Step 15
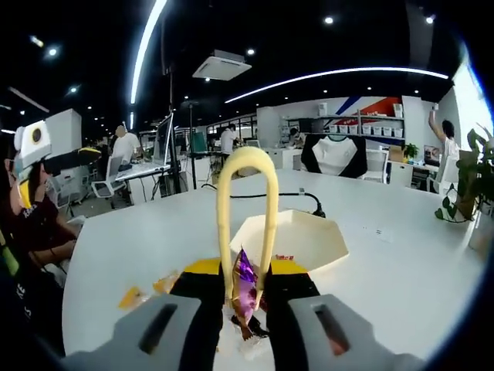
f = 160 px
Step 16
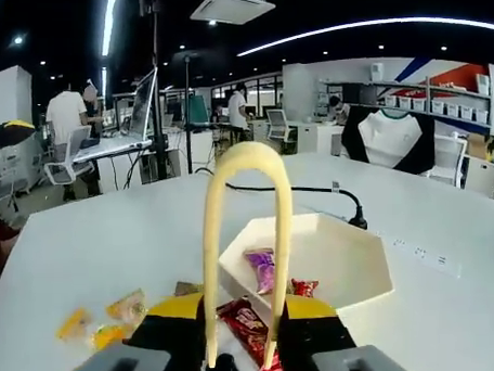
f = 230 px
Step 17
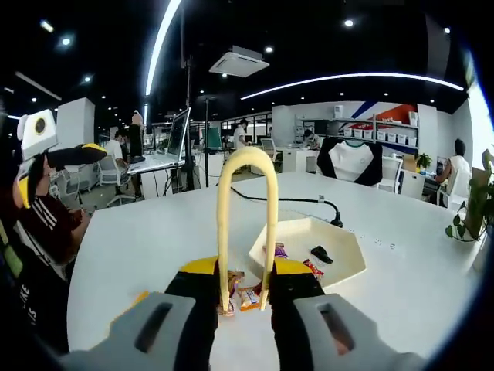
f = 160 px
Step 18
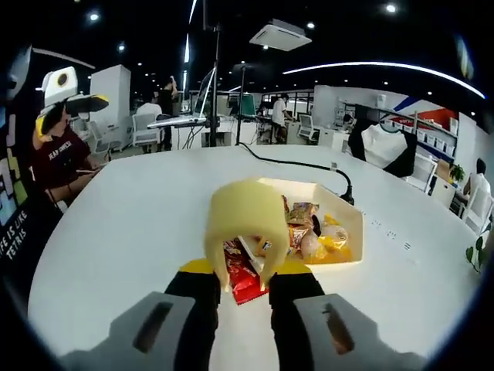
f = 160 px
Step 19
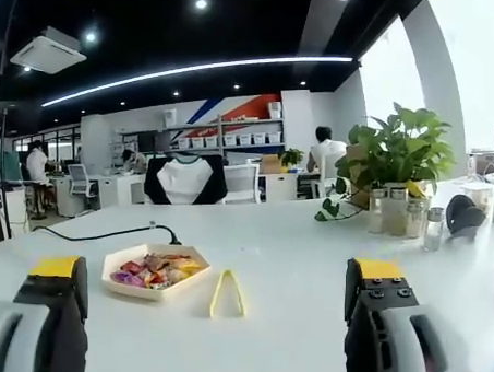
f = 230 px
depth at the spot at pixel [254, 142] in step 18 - 2.00 metres.
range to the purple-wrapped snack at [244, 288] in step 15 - 0.10 metres.
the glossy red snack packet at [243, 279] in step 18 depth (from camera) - 0.13 metres.
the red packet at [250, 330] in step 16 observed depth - 0.17 metres.
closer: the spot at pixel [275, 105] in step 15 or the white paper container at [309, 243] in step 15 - The white paper container at [309, 243] in step 15.
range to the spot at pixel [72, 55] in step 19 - 1.98 metres.
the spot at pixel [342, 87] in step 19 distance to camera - 4.33 metres.
